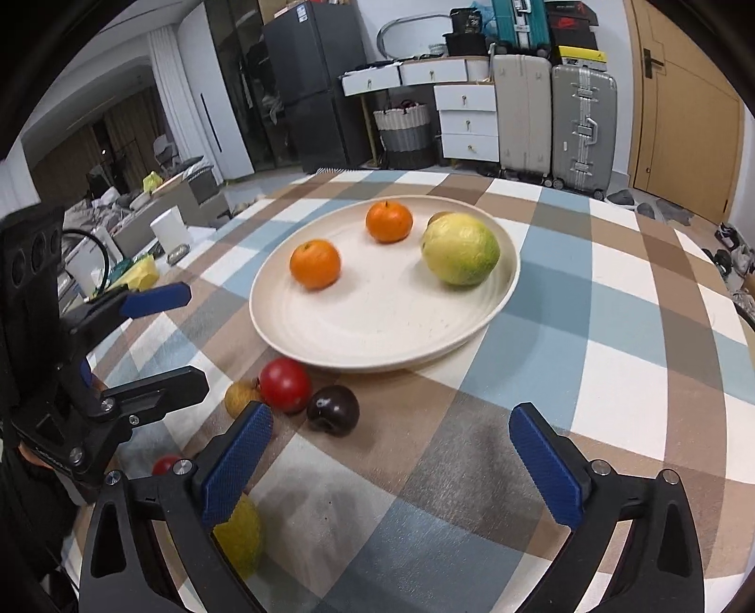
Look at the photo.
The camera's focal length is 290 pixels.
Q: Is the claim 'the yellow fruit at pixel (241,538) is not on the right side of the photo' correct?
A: yes
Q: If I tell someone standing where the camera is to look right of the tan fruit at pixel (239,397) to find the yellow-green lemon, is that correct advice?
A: yes
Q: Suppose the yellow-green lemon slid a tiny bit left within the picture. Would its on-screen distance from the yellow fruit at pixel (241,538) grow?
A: no
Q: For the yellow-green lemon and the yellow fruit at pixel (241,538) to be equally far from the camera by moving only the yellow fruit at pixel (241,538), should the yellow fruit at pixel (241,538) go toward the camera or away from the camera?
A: away from the camera
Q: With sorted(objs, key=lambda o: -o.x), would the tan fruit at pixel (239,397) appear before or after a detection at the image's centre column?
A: after
